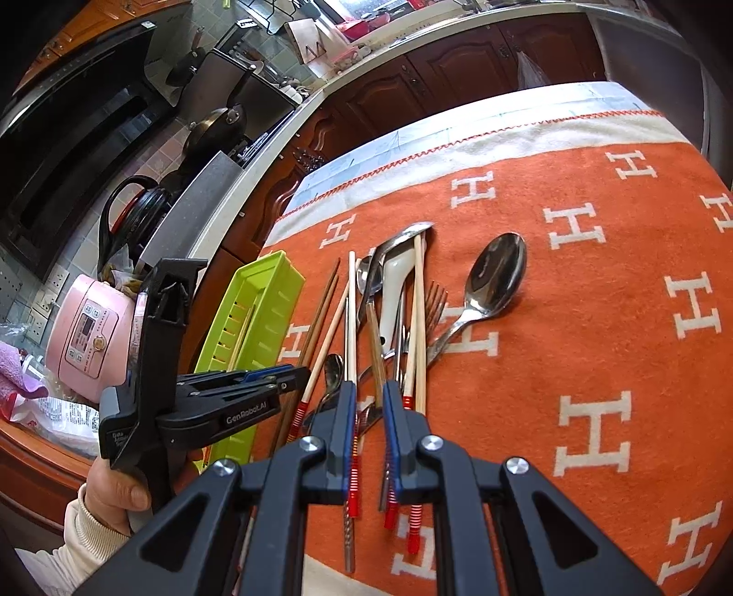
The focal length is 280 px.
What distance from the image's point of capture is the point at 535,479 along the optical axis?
56 mm

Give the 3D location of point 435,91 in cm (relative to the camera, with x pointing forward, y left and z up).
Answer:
(76.7, -25.1, 82.7)

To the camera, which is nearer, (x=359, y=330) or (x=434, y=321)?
(x=434, y=321)

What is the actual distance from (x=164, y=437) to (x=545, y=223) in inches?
11.44

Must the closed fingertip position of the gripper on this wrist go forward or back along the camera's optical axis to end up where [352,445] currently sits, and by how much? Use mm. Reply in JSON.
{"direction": "back", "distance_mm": 48}

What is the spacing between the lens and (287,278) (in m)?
0.307

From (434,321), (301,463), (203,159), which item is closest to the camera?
(301,463)

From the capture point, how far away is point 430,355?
0.184m

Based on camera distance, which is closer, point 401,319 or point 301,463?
point 301,463

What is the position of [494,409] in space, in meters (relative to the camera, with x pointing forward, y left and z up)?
(0.147, -0.075, -0.055)

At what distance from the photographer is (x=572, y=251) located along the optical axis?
0.511 ft

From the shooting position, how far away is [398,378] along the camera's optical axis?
0.610 feet

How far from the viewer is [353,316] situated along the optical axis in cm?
23.8

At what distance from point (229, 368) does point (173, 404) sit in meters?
0.225

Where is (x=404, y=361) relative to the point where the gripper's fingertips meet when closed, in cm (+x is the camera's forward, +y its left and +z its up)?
(6.7, -2.5, 0.4)

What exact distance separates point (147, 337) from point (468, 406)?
0.614 feet

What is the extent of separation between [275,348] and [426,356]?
0.174 meters

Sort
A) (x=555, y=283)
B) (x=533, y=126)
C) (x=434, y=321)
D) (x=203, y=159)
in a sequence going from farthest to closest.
(x=203, y=159) → (x=533, y=126) → (x=434, y=321) → (x=555, y=283)

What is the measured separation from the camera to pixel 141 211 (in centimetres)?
47.7

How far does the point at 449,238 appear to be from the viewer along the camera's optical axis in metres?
0.231

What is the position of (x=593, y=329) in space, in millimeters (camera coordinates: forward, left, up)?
(128, -136, -8)

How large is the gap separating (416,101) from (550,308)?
3.440 ft

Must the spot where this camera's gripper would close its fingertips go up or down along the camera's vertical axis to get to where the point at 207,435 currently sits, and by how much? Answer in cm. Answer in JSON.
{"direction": "down", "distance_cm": 2.8}

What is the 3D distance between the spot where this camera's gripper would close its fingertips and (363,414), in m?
0.076

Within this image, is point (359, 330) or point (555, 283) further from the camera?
point (359, 330)

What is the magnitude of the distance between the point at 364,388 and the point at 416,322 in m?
0.064

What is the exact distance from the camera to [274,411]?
0.548 feet
